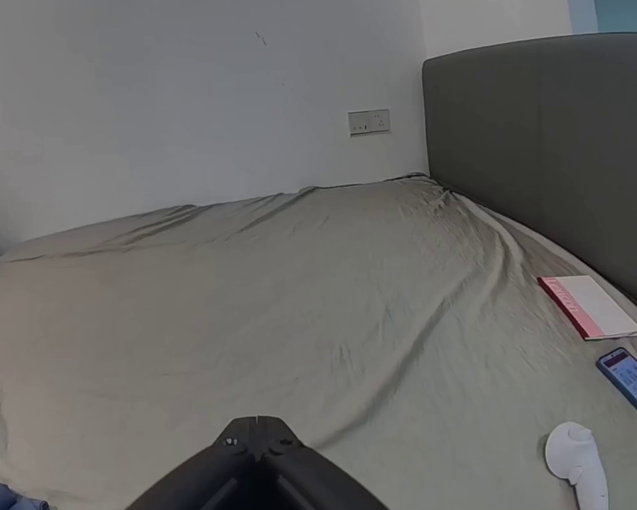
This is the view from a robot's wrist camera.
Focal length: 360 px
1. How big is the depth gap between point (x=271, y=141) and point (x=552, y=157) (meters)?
0.67
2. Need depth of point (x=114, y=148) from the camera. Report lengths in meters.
1.30
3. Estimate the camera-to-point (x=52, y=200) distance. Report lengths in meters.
1.33
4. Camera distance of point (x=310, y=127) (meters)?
1.41
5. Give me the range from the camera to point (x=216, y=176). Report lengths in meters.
1.42
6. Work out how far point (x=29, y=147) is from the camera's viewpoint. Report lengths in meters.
1.22
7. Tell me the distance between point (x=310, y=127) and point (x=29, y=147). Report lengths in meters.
1.27
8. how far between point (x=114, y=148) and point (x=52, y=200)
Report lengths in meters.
0.42
